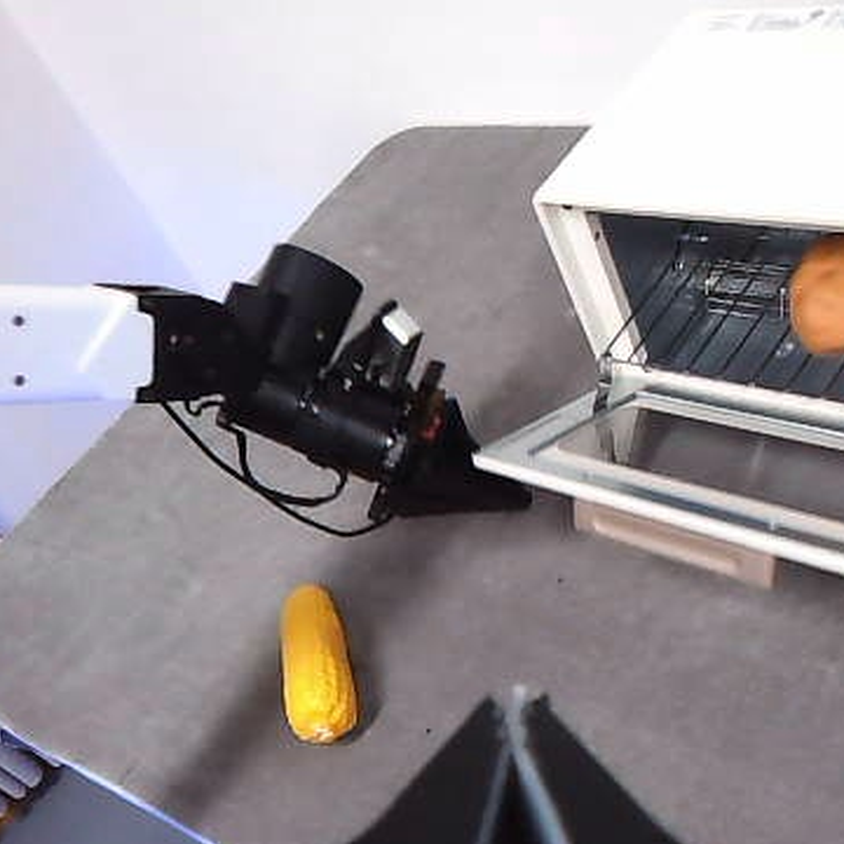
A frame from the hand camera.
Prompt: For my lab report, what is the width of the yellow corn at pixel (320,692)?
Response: ~43 mm

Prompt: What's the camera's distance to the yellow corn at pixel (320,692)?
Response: ~683 mm

